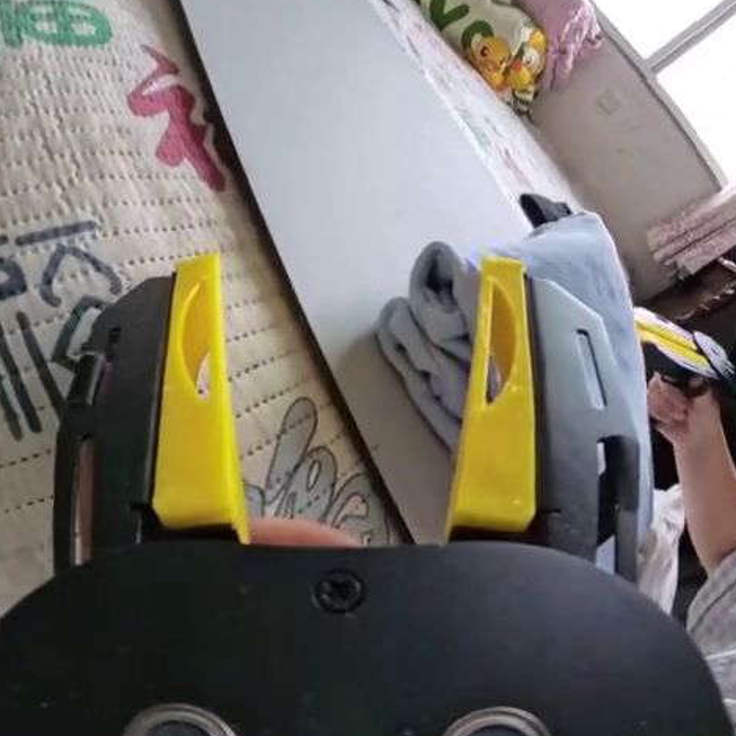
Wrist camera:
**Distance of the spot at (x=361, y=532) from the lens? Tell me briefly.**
Relative to the camera, the spot at (x=361, y=532) sits at a depth of 0.220 m.

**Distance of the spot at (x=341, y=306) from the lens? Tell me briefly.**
Relative to the camera, the spot at (x=341, y=306) sits at a depth of 0.258 m.

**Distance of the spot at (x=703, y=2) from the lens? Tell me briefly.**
Relative to the camera, the spot at (x=703, y=2) sits at a depth of 1.447 m.

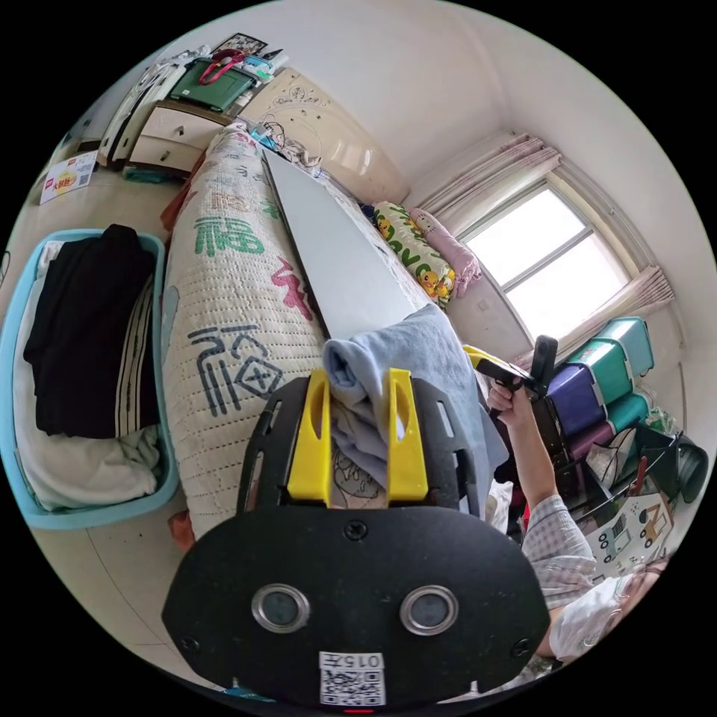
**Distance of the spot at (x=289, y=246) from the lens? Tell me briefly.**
Relative to the camera, the spot at (x=289, y=246) sits at a depth of 0.347 m.

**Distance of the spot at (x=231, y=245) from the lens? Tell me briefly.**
Relative to the camera, the spot at (x=231, y=245) sits at a depth of 0.233 m.

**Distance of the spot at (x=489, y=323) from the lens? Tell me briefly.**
Relative to the camera, the spot at (x=489, y=323) sits at a depth of 2.132 m.

